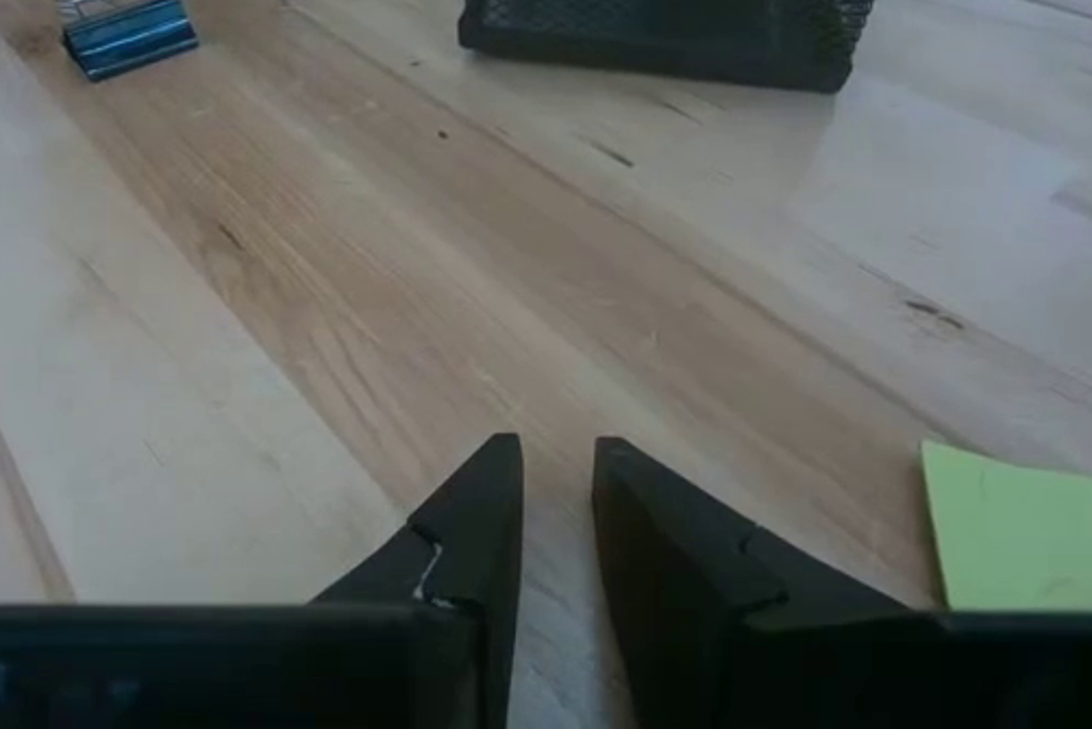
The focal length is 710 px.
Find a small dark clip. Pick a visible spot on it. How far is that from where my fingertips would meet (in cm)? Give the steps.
Where the fingertips would meet: at (562, 460), depth ~ 10.9 cm
Small dark clip: at (120, 40), depth ~ 19.8 cm
Forward = object depth - fingertip depth = 19.8 - 10.9 = 8.9 cm
Right of the fingertips ~ -11.6 cm
Down from the fingertips ~ -10.3 cm
Straight-line distance = sqrt(forward**2 + right**2 + down**2) = sqrt(8.9**2 + (-11.6)**2 + (-10.3)**2) = 17.9 cm
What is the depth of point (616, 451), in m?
0.100
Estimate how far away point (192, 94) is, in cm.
19.2
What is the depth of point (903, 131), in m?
0.176
